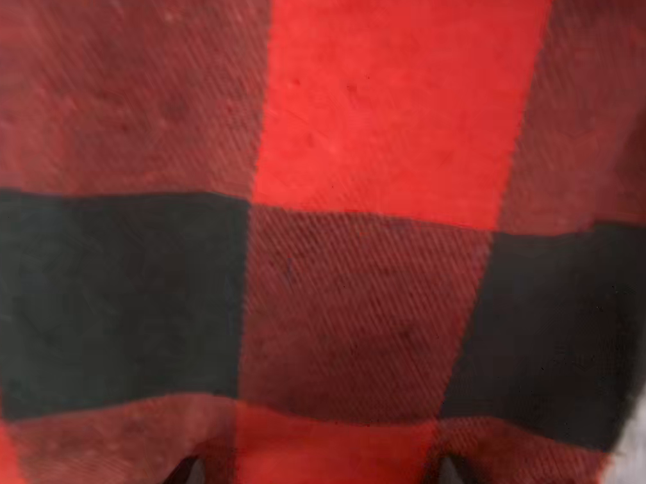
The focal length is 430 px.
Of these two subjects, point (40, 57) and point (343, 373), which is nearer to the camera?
point (40, 57)

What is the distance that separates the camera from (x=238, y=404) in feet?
0.32

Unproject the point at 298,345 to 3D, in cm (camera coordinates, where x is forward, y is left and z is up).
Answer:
(9.3, 0.5, -2.1)

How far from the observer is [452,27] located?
0.254 feet

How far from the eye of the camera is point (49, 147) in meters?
0.08

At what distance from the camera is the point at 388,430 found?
0.10 metres

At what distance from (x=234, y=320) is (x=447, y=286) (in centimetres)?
4.5

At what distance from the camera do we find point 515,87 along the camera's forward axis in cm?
8.2

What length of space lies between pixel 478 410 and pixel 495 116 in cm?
5.9

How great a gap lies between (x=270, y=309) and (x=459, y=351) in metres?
0.04

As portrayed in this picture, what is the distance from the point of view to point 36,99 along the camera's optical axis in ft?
0.24

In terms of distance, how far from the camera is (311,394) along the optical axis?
0.313ft

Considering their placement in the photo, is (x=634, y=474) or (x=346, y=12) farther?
(x=634, y=474)

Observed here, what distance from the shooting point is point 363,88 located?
0.08m

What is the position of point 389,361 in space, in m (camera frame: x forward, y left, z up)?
(0.093, -0.014, -0.024)

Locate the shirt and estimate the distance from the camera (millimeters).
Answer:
[379, 63], 78 millimeters
